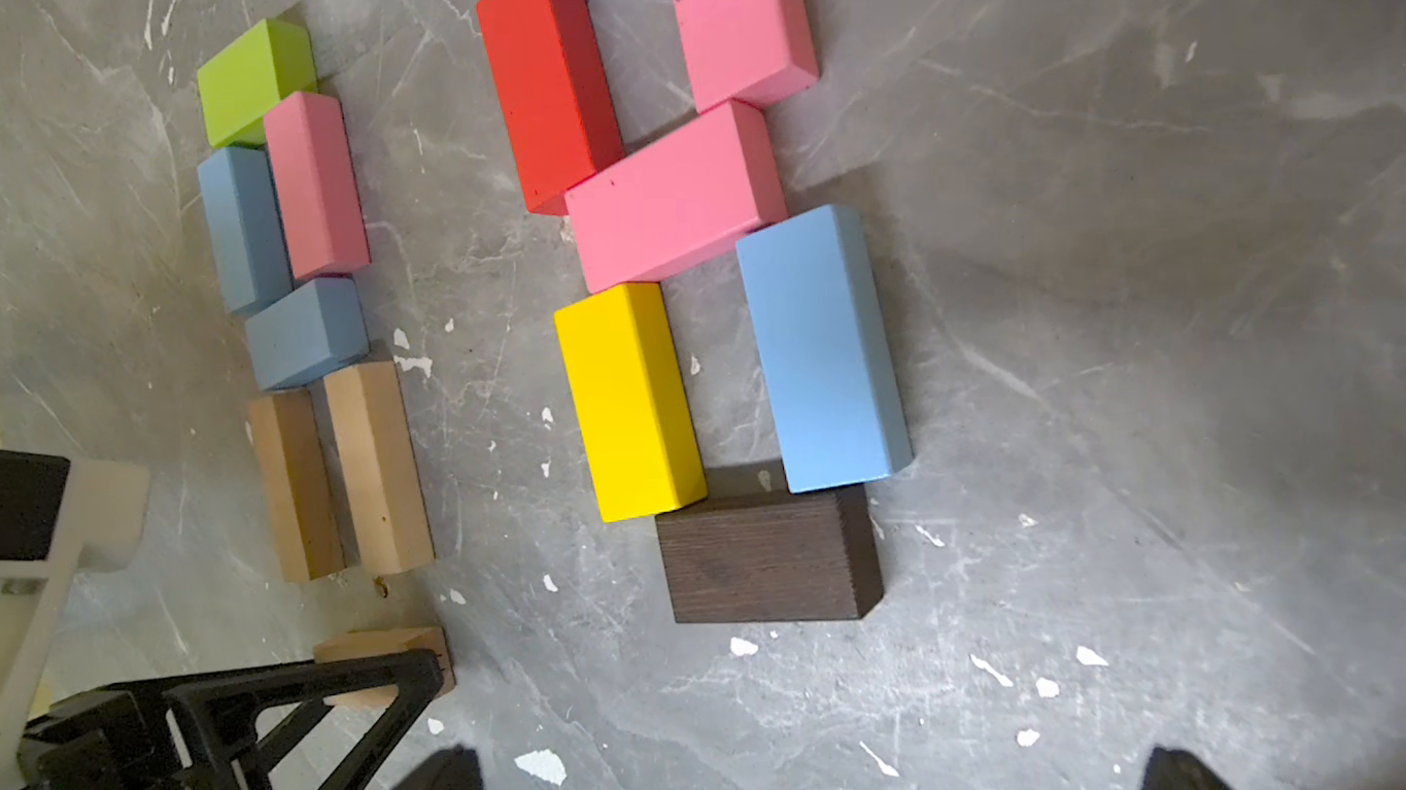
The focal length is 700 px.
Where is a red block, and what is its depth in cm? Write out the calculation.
Pixel: (538, 30)
Edge pixels: (499, 96), (602, 70)
Size in pixels = √((602 − 499)² + (96 − 70)²) = 106 px
Physical size ≈ 3.2 cm
Distance = focal length × physical size ÷ size in pixels = 700 × 3.2 ÷ 106 = 21.1 cm
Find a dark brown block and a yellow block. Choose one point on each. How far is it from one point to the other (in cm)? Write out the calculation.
Dark brown block: pixel (764, 557), depth ≈ 17.9 cm
Yellow block: pixel (613, 334), depth ≈ 19.3 cm
Difference across the image ≈ 6.9 cm
Depth difference = 19.3 − 17.9 = 1.4 cm
Distance = √(difference across the image² + depth difference²) = √(6.9² + 1.4²) = 7.0 cm
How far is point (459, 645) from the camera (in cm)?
27.1
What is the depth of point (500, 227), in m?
0.23
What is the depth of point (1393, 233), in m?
0.12
